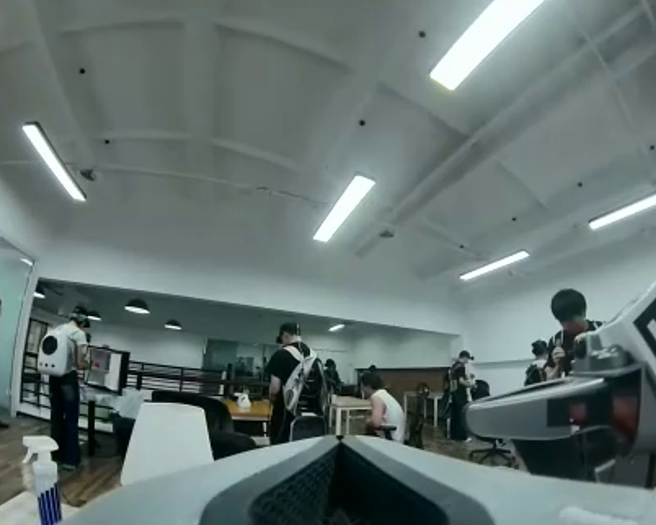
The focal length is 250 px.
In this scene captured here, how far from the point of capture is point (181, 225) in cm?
379.2

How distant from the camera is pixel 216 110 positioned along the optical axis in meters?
2.530

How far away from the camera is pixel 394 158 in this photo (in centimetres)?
291.0

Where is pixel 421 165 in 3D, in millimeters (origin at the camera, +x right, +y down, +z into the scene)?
(1119, -1224, 2917)

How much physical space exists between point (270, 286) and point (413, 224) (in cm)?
245.1

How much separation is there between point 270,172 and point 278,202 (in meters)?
0.613

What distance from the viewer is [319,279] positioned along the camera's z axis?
13.897ft

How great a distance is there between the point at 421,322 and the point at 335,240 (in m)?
2.357

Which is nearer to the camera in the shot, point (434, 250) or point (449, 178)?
point (449, 178)

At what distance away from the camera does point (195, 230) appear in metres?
3.836

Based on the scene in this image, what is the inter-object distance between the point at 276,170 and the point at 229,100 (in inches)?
42.80

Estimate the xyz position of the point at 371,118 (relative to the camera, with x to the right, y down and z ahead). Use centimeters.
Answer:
(42.9, -153.7, 250.5)

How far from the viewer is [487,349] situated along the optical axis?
4306mm

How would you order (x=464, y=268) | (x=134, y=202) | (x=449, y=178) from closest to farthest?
(x=449, y=178)
(x=134, y=202)
(x=464, y=268)

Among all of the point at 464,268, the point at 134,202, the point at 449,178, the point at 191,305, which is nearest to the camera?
the point at 449,178

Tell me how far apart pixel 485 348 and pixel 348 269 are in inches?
130.79

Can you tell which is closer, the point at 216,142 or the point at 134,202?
the point at 216,142

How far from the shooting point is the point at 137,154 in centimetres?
292.3

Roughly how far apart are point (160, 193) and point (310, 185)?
2.453 metres

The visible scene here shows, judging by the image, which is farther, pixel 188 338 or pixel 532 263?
pixel 188 338

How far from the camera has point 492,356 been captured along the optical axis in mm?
4143

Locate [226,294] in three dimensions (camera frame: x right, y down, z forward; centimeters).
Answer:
(-154.7, 44.2, 360.7)

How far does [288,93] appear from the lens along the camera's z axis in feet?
7.810
